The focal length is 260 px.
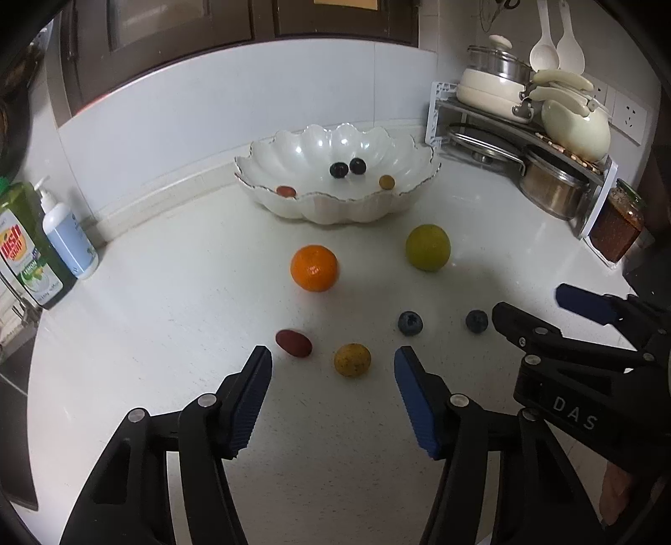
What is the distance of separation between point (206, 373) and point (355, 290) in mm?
159

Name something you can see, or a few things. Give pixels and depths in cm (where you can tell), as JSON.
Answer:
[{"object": "white scalloped bowl", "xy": [403, 201], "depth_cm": 27.4}, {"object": "jar", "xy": [617, 227]}, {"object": "red grape tomato", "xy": [294, 343], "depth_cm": 20.0}, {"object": "yellow-green fruit", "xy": [428, 246], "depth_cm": 24.0}, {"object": "kettle", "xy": [575, 126]}, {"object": "small yellow fruit", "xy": [352, 359], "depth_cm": 18.1}]

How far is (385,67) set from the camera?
1.253ft

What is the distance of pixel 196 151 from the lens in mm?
353

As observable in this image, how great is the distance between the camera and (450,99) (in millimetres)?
406

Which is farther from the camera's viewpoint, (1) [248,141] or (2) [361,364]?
(1) [248,141]

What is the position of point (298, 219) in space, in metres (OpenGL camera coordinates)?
(-0.045, 0.085, -0.330)

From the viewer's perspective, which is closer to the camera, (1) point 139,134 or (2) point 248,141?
(1) point 139,134

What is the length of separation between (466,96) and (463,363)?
499mm

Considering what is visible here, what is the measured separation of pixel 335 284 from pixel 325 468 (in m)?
0.167

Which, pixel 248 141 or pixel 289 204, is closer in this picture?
pixel 289 204

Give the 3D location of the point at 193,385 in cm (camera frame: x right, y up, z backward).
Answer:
(-12.0, -8.7, -18.7)

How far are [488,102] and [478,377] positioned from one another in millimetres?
478

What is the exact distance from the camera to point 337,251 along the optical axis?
28.6 cm

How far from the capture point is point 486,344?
20.3cm

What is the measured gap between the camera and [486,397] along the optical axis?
0.171 metres

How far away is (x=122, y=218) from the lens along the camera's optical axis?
0.336m

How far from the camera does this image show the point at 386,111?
467 millimetres
